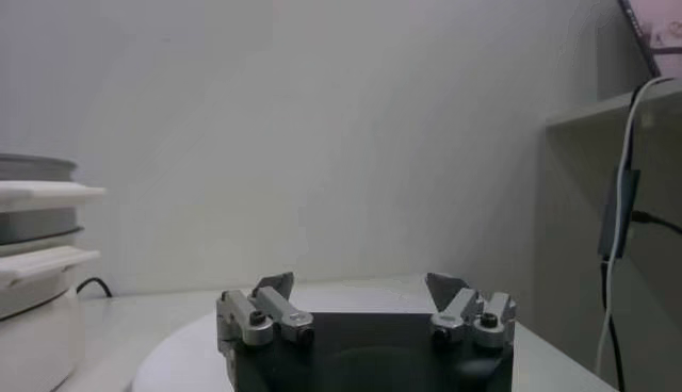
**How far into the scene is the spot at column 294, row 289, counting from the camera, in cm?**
62.4 centimetres

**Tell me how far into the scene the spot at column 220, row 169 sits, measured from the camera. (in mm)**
646 millimetres

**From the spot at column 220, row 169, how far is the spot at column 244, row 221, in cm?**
10.5 centimetres

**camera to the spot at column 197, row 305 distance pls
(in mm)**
564 millimetres

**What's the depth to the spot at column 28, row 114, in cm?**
62.9 centimetres

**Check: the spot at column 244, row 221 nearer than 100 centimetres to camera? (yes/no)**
Yes

